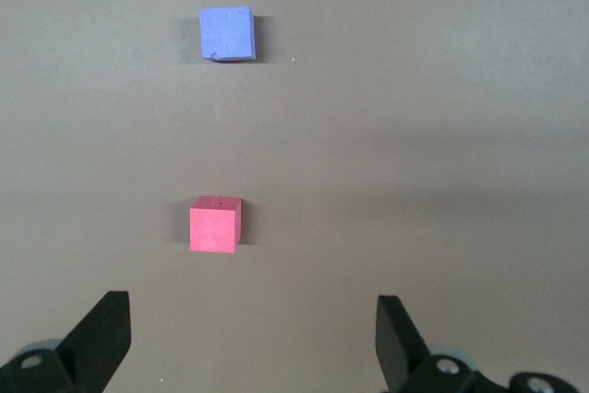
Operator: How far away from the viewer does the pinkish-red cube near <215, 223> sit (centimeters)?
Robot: Around 54.9 cm
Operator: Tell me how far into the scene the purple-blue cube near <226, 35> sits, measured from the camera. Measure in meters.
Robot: Around 0.506 m
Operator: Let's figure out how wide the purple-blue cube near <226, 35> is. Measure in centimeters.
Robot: Around 6.8 cm
